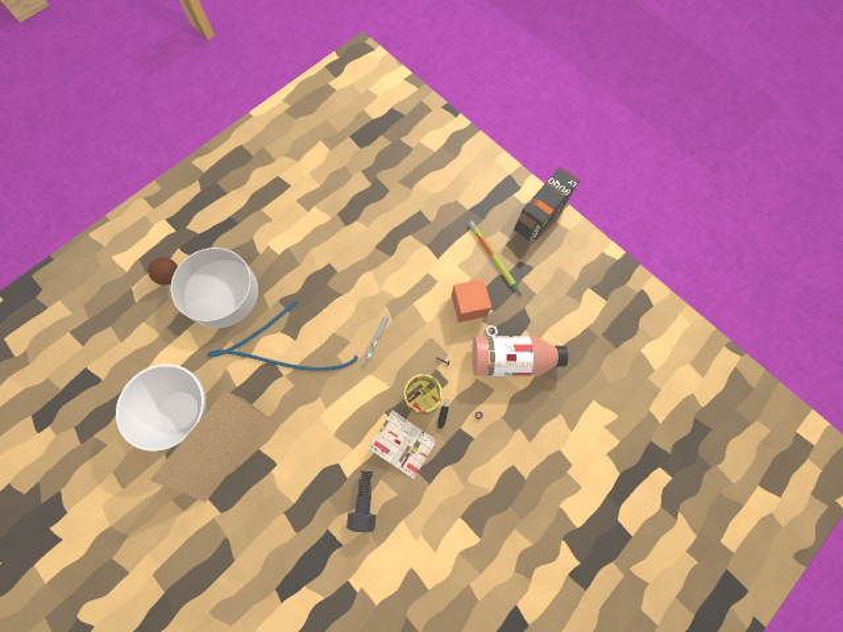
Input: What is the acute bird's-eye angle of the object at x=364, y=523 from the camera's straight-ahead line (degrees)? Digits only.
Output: 0
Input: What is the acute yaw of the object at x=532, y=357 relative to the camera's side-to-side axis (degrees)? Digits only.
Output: 0
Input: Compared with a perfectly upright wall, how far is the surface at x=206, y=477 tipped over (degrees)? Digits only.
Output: 35
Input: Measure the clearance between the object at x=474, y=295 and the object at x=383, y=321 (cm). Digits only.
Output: 10.0
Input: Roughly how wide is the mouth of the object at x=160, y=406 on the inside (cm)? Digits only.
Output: 10.4
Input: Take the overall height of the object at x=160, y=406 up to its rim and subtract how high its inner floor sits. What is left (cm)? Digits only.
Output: 5.2
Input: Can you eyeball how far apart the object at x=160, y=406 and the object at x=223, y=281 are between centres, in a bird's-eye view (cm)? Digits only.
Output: 17.8
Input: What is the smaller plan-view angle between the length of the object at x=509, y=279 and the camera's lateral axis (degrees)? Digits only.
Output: 59
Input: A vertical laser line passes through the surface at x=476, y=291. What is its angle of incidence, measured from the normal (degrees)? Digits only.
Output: 0
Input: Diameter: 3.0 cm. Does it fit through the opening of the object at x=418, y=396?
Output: yes
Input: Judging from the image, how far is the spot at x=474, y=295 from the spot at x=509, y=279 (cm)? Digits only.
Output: 7.8
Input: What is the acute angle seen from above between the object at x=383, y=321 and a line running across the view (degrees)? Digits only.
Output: 67
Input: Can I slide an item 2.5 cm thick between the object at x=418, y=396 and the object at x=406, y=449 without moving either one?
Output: no
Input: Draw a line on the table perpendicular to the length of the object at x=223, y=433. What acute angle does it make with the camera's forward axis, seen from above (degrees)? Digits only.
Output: 55
